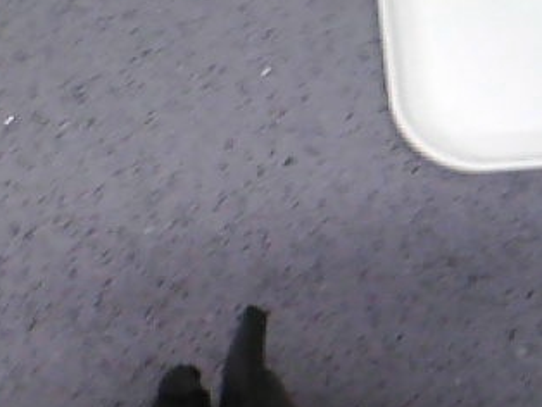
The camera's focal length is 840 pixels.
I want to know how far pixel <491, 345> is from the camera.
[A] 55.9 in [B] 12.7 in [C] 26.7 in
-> B
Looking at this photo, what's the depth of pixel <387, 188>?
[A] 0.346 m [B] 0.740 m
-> A
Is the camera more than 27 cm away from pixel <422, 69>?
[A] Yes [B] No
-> A
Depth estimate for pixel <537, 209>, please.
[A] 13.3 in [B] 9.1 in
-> A
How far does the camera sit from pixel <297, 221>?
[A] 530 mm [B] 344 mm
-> B
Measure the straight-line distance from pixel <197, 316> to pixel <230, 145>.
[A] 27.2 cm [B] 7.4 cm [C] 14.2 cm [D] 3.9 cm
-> B
